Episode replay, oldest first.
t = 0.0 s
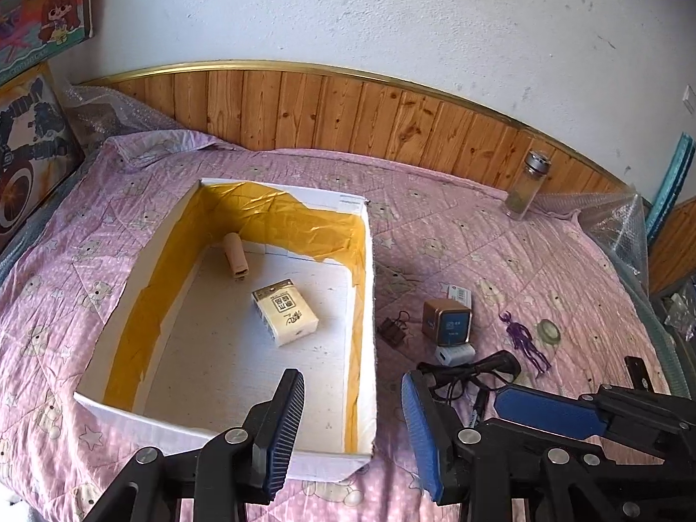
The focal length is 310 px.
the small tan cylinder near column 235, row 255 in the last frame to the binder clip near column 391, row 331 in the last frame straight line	9.0 inches
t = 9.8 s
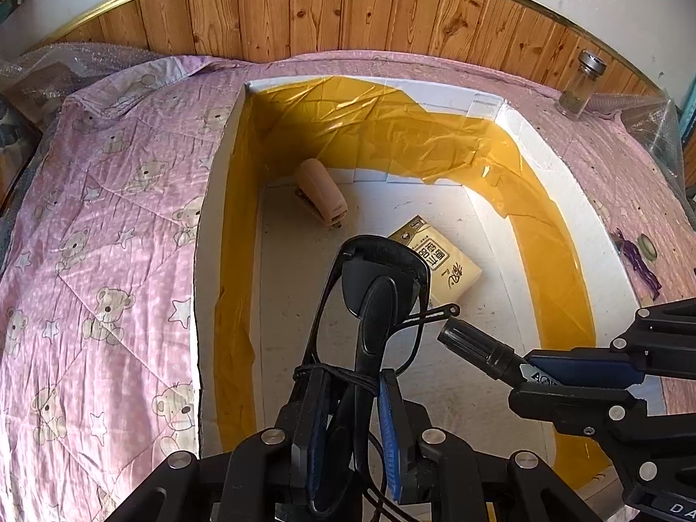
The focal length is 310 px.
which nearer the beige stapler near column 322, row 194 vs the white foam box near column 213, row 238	The white foam box
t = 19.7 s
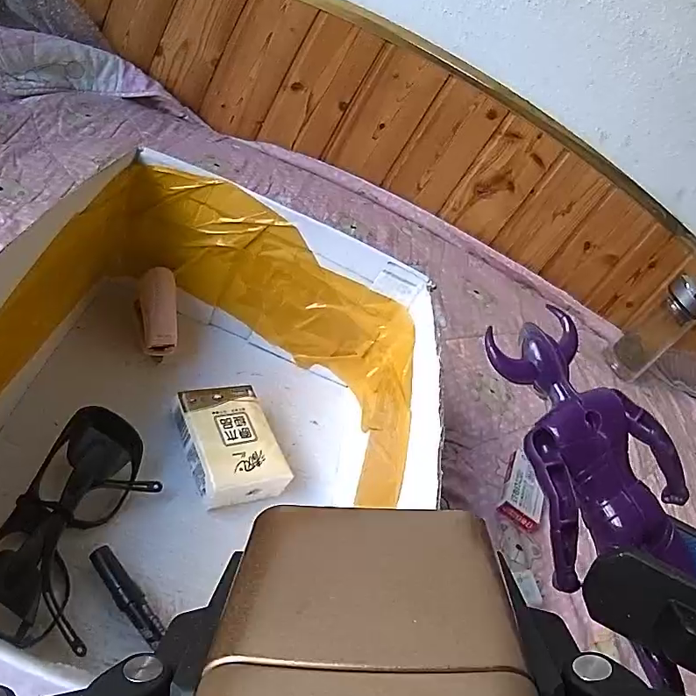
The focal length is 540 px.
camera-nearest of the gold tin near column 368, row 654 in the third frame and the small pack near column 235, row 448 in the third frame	The gold tin
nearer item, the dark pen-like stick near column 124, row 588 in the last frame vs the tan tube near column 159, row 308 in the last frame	The dark pen-like stick
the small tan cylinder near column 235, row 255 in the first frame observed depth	15.4 inches
